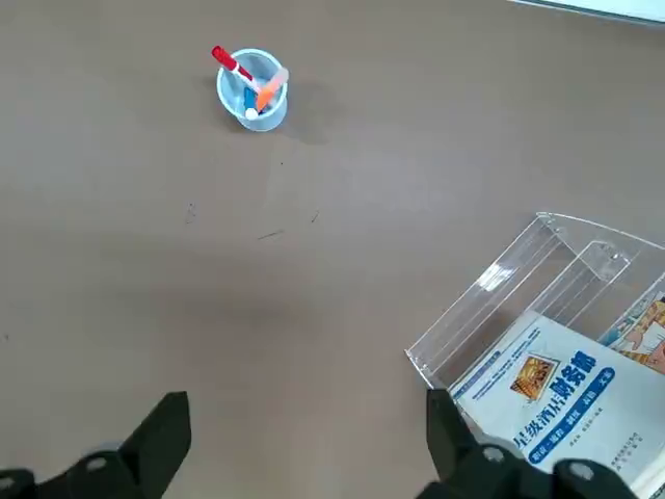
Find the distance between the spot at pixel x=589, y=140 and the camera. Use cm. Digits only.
63.8
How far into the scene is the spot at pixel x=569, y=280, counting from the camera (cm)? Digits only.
65.6
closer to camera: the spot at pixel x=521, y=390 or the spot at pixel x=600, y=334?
spot at pixel x=521, y=390
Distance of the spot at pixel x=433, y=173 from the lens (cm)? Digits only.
63.4
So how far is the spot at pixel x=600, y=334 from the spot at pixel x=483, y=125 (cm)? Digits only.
39.5
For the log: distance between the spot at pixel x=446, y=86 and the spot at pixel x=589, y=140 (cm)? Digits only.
24.8
